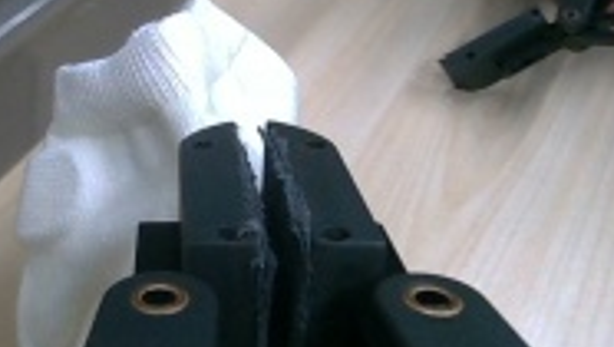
Prompt: What is the depth value of the white sock @ (150, 150)?
Response: 13 cm.

Prompt: depth from camera for the spot at (302, 4)
Response: 31 cm.

Prompt: Quick one: depth of the spot at (183, 308)?
Response: 7 cm.

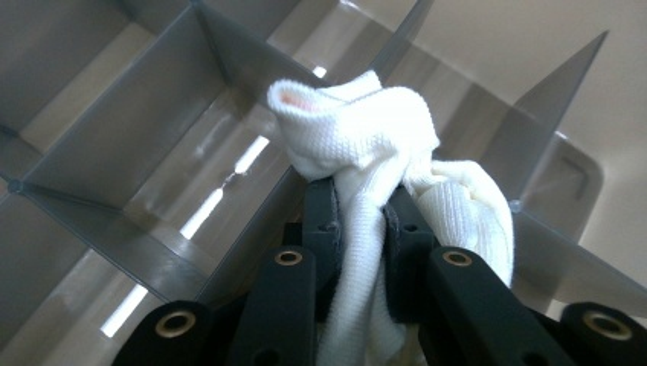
Prompt: What is the depth value of the spot at (283, 17)?
Response: 16 cm.

Prompt: depth from camera for the spot at (96, 330)
Response: 13 cm.

Prompt: Quick one: depth of the spot at (264, 156)?
Response: 15 cm.

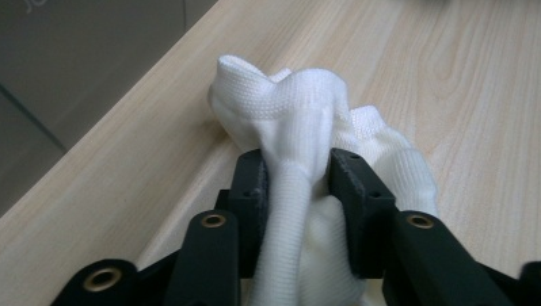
Prompt: What is the depth value of the sock @ (304, 127)?
Response: 9 cm.

Prompt: depth from camera for the spot at (530, 30)
Response: 19 cm.

Prompt: Quick one: depth of the spot at (350, 75)?
Response: 15 cm.

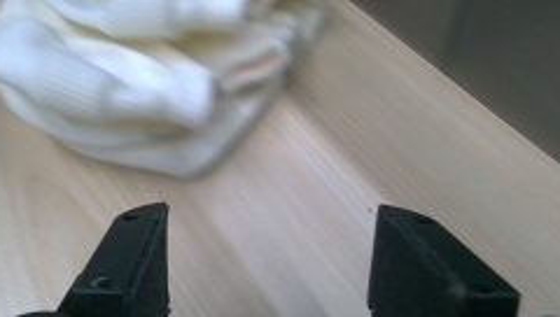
Prompt: What is the depth value of the cloth @ (150, 45)?
Response: 15 cm.

Prompt: depth from camera for the spot at (456, 29)
Response: 16 cm.

Prompt: Quick one: depth of the spot at (82, 292)?
Response: 6 cm.

